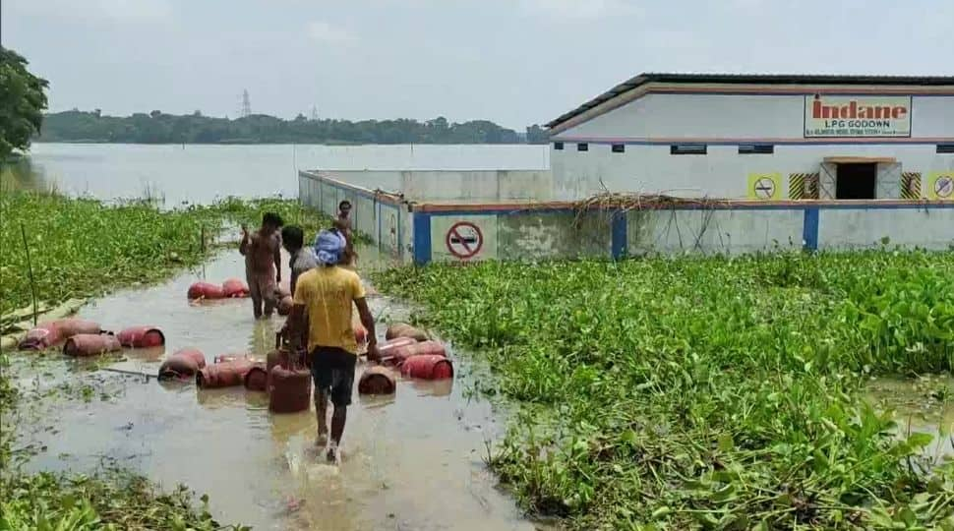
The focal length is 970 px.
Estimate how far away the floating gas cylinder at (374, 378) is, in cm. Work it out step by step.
Edge pixels: (357, 381), (397, 381)
Physical span ≈ 34.4 cm
Span in pixels = 397 - 357 = 40 px
Distance from the camera = focal length · physical span / span in pixels = 970 · 34.4 / 40 = 834.2 cm
